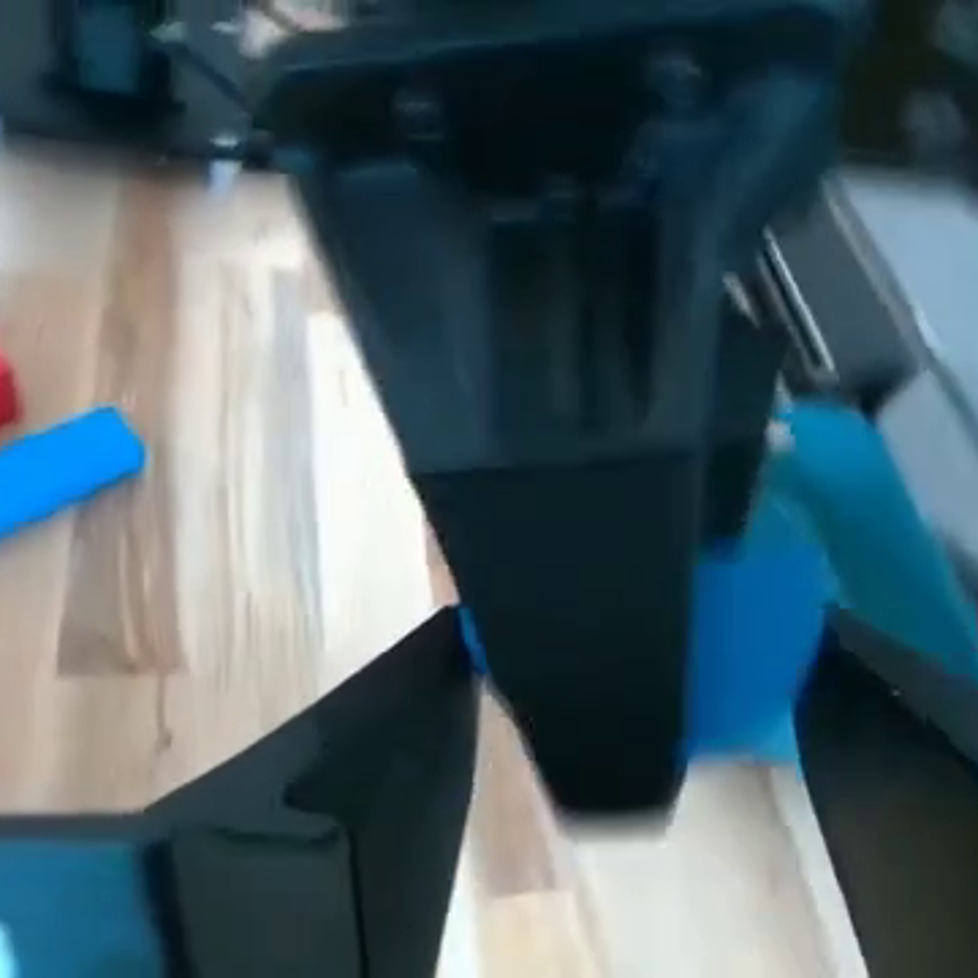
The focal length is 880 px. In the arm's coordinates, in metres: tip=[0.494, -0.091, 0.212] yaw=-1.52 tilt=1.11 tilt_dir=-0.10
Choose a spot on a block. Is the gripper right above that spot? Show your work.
Block: at (759, 653)
Spot straight below the gripper: below the picture
Offset right in the picture ≈ 0.009 m
Offset up in the picture ≈ -0.009 m, after correcting for the viewing angle (in raw pixels, the point is above the landing spot)
Picture right, in the arm's axes = (cos(yaw), sin(yaw)) = (cos(-1.52), sin(-1.52)) = (0.051, -0.999)
Picture up, in the arm's axes = (-sin(yaw), cos(yaw)) = (0.999, 0.051)
Move = offset right × picture right + offset up × picture up = 0.009 × (0.051, -0.999) + (-0.009) × (0.999, 0.051) = (-0.009, -0.009) m
New position = tip + move = (0.494, -0.091) + (-0.009, -0.009) = (0.485, -0.100) m
Distance to move = √((-0.009)² + (-0.009)²) = 0.013 m
Lined up (within 0.02 m)? 0.013 < 0.02, so yes
